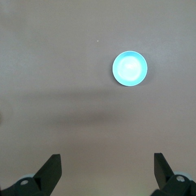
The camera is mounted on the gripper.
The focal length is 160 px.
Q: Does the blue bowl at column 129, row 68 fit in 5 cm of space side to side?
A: No.
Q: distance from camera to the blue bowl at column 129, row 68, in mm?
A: Estimated at 577 mm.
